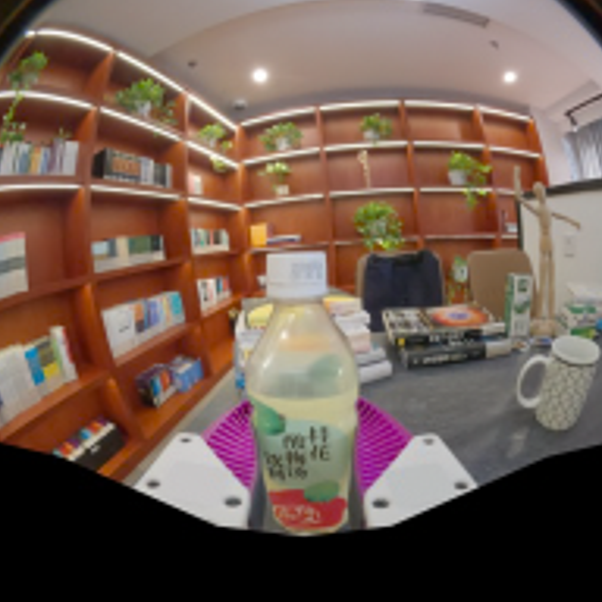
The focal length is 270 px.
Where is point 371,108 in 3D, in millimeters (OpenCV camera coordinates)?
(648, -1772, 2004)

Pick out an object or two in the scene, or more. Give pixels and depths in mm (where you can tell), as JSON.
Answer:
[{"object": "white mug", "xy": [559, 380]}, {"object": "clear plastic bottle", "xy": [299, 409]}, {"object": "grey table", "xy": [471, 424], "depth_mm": 251}]

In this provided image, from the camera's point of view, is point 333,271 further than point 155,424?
Yes

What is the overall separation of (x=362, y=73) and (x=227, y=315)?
255.9 centimetres

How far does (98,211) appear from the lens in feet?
3.806

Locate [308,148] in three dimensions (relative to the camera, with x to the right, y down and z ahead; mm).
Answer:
(65, -1339, 2157)

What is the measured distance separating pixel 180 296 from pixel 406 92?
2604 millimetres

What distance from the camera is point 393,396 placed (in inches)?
13.76

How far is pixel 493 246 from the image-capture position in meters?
2.074

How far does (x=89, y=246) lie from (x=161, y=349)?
944mm

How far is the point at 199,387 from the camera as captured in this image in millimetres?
1719

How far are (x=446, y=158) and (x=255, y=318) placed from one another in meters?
2.510

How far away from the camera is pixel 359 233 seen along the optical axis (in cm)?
240.5

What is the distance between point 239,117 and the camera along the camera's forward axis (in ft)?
7.212

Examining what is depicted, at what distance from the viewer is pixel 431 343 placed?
43.4 centimetres

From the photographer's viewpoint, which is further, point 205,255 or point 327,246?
point 327,246

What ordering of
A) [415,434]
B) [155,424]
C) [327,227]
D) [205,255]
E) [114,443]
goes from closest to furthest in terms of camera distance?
[415,434], [114,443], [155,424], [205,255], [327,227]

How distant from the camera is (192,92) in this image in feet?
5.017
